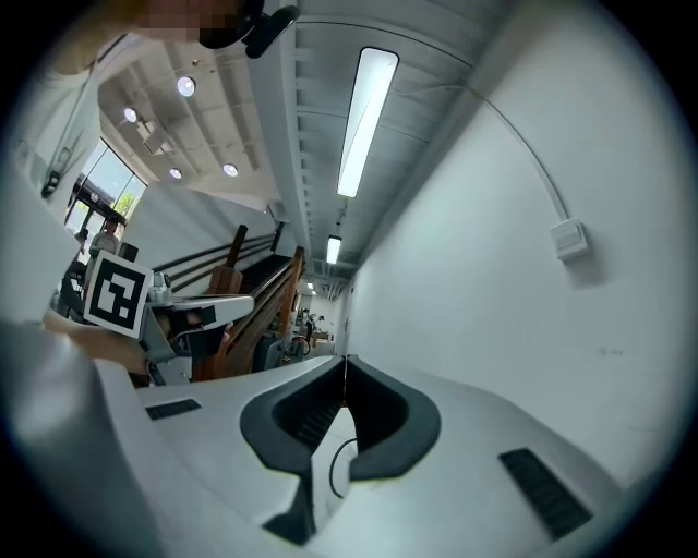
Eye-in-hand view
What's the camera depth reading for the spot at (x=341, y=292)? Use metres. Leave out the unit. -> 4.25
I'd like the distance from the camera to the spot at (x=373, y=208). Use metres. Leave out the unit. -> 2.00
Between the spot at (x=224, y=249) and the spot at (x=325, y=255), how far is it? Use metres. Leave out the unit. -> 2.03
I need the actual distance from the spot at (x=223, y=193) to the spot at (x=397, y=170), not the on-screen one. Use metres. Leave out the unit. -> 5.23
